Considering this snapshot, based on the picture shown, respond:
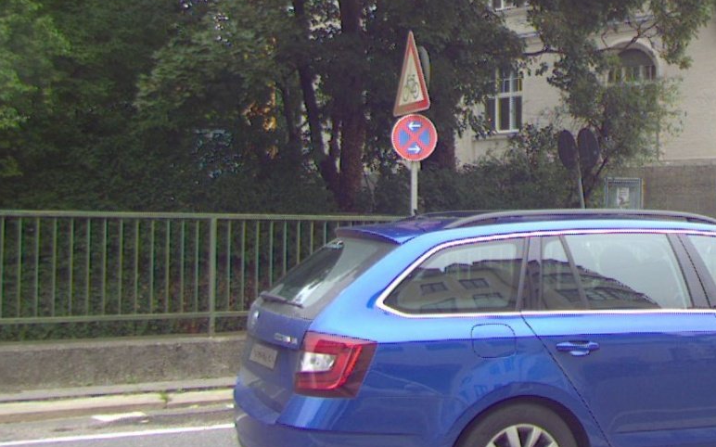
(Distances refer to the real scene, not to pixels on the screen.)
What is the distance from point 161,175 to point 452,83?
14.7ft

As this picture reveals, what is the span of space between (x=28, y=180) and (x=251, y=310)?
1020 cm

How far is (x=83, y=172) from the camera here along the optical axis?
1359 cm

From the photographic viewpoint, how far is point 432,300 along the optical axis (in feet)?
13.2

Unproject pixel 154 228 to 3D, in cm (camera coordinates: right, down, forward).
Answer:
(-289, 6, 1395)

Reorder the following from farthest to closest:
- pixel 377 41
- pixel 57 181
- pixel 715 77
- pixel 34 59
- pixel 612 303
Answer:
pixel 715 77 → pixel 377 41 → pixel 57 181 → pixel 34 59 → pixel 612 303

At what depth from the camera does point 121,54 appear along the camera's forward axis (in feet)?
45.5

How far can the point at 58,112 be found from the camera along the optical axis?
526 inches

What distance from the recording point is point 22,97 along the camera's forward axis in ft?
44.2

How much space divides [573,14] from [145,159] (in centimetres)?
648

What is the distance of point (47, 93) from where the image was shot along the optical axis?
11773mm

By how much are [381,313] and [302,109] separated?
1371 cm

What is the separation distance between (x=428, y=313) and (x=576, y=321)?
730 mm

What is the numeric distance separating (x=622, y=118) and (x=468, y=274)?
1225cm

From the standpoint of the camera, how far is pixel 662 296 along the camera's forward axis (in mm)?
4333

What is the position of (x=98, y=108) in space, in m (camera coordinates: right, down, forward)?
(-3.60, -1.57, 13.64)

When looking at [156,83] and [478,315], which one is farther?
[156,83]

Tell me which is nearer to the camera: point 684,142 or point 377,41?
point 377,41

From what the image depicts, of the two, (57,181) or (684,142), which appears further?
(684,142)

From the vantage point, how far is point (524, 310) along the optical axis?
4.18m

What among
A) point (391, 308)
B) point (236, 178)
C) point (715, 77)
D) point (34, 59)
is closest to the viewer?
point (391, 308)

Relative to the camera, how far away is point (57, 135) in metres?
13.5

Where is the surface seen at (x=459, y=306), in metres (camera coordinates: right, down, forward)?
(0.46, 0.36, 4.06)
